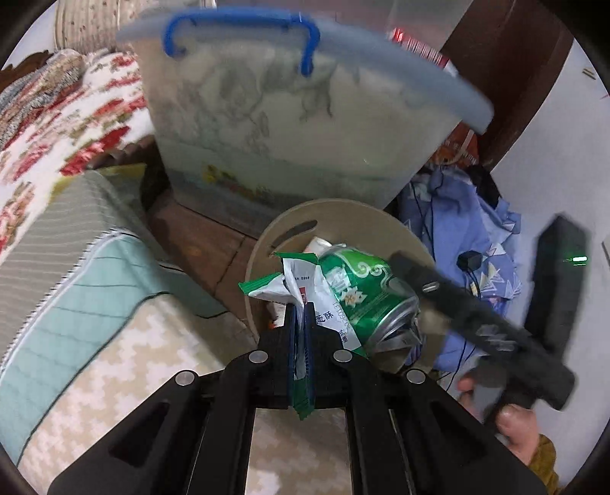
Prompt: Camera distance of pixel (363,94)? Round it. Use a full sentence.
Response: The camera is separated from pixel (363,94) by 6 inches.

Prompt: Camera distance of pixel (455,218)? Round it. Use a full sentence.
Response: The camera is separated from pixel (455,218) by 19 inches.

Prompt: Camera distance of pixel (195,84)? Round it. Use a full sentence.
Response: The camera is separated from pixel (195,84) by 8 inches.

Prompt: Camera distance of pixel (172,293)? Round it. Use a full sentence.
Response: The camera is separated from pixel (172,293) by 7 inches.

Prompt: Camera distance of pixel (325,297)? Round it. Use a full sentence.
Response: The camera is separated from pixel (325,297) by 6 inches.

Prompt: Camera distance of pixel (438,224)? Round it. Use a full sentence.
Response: The camera is separated from pixel (438,224) by 19 inches.

